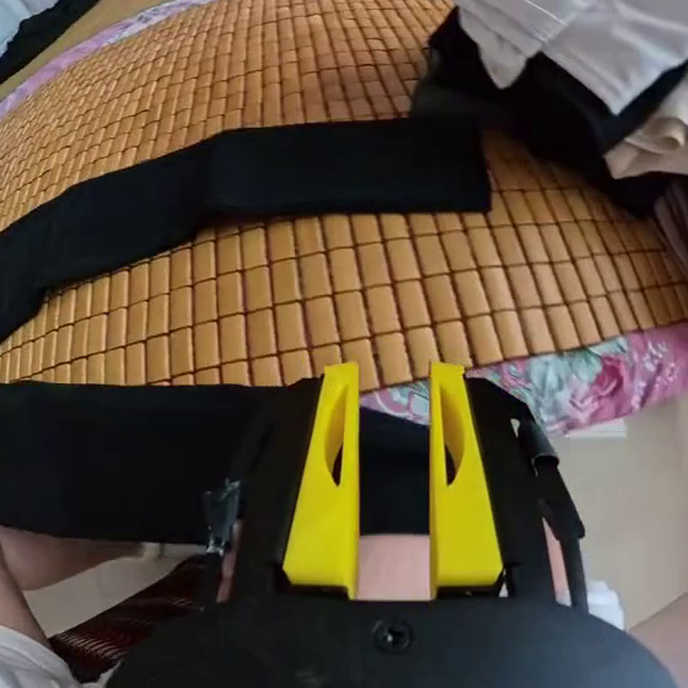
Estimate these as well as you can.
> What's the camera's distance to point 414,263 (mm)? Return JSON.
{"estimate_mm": 345}
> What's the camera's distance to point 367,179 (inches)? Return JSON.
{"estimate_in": 14.2}
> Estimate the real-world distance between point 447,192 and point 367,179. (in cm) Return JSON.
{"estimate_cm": 8.9}
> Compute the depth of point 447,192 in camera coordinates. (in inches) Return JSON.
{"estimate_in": 13.8}
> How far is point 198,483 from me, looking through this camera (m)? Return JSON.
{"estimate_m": 0.308}
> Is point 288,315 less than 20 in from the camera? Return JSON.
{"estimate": true}
